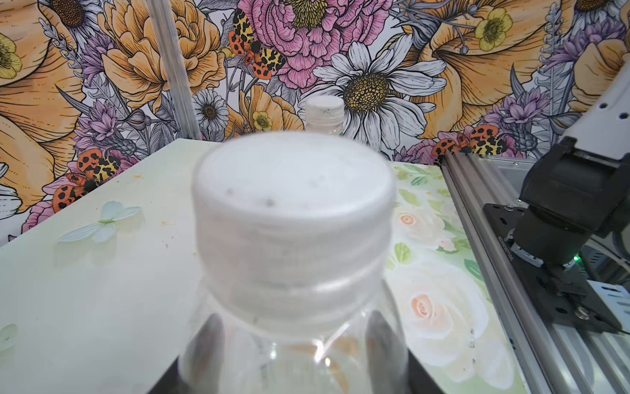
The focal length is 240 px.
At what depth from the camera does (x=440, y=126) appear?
1.976 ft

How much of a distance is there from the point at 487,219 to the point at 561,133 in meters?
0.329

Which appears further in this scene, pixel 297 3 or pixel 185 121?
pixel 185 121

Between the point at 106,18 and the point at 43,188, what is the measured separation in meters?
0.342

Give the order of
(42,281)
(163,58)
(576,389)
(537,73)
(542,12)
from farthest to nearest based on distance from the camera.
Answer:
1. (163,58)
2. (537,73)
3. (542,12)
4. (42,281)
5. (576,389)

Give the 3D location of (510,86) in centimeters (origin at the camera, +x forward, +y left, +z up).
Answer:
(53.2, -40.6, 21.7)

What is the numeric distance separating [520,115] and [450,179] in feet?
0.686

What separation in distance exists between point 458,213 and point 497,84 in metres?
0.296

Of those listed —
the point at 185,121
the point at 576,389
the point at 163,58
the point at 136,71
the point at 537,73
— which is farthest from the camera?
the point at 185,121

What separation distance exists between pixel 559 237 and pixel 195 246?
482 mm

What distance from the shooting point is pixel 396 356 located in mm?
74

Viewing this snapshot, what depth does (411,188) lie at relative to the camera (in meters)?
0.502

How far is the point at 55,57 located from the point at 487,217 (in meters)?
0.787

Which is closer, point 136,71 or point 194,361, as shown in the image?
point 194,361

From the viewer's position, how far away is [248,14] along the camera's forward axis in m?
0.546

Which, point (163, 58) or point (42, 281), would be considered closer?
point (42, 281)

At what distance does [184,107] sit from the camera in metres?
0.692

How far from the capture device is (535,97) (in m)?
0.534

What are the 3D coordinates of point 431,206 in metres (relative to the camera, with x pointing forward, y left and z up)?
(0.456, -0.208, -0.015)

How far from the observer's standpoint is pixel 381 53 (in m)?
0.541

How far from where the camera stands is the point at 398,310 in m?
0.298

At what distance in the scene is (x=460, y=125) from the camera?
59.3cm

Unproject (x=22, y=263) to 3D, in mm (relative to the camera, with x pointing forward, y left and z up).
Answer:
(329, 430, -93)
